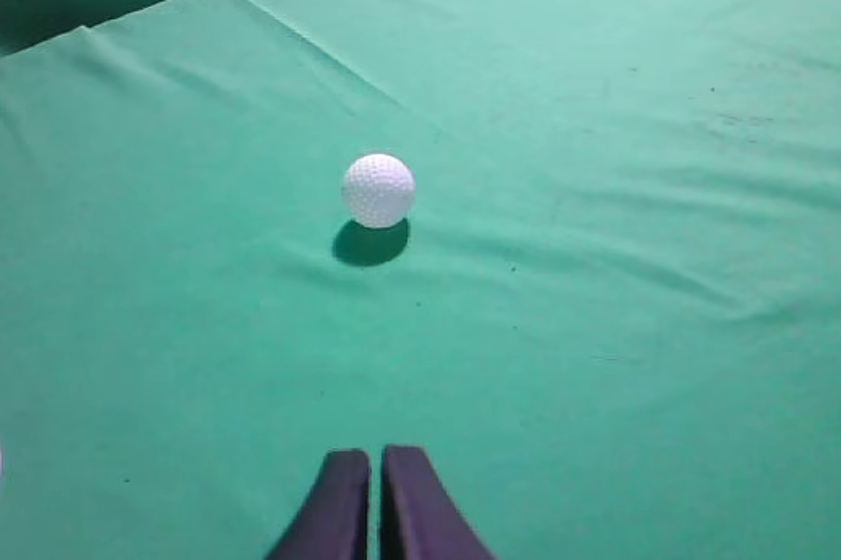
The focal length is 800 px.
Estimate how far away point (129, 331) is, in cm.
40.4
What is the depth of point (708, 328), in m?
0.359
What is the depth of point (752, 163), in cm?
44.0
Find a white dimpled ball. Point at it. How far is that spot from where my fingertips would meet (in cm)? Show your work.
Where the fingertips would meet: pixel (378, 509), depth: about 12.0 cm
White dimpled ball: pixel (380, 180), depth: about 41.1 cm
Forward = object depth - fingertip depth = 41.1 - 12.0 = 29.1 cm
Right of the fingertips: about 0.6 cm
Down from the fingertips: about -9.3 cm
Straight-line distance = sqrt(forward^2 + right^2 + down^2) = sqrt(29.1^2 + 0.6^2 + (-9.3)^2) = 30.6 cm
